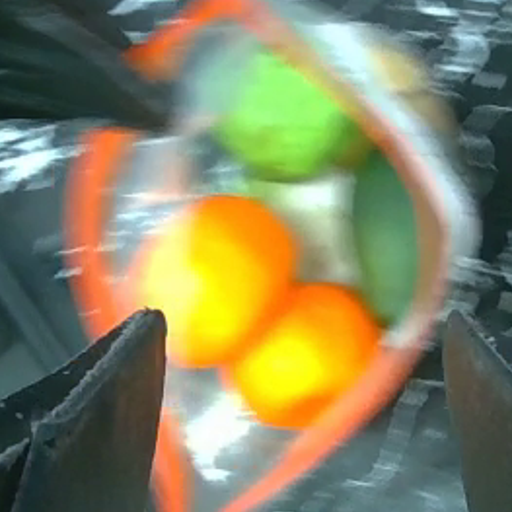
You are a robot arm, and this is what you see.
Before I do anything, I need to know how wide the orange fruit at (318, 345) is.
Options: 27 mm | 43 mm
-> 43 mm
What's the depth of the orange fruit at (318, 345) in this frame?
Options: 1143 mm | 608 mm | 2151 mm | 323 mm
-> 323 mm
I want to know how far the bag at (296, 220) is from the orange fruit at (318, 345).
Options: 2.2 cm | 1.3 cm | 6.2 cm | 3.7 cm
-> 6.2 cm
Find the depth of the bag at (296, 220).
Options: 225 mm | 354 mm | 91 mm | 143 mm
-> 354 mm
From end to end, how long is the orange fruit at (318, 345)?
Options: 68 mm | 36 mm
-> 68 mm
